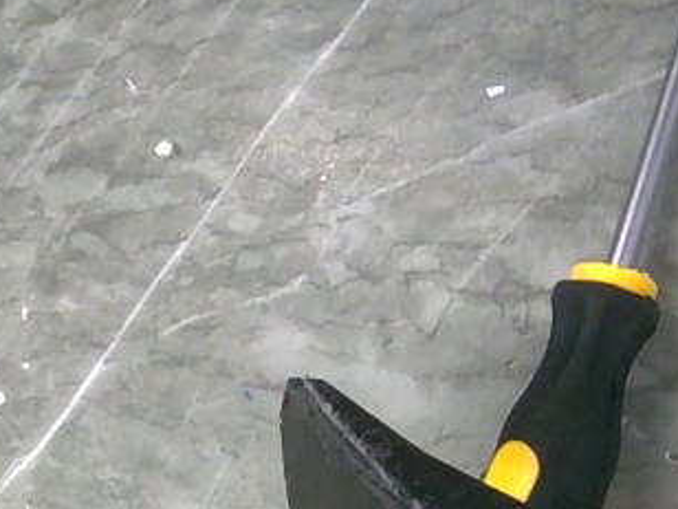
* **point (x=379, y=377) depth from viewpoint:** 24 cm.
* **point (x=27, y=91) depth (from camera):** 32 cm.
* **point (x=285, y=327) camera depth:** 26 cm.
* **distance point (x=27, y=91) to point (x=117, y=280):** 9 cm.
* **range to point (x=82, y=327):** 28 cm.
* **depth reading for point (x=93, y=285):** 29 cm.
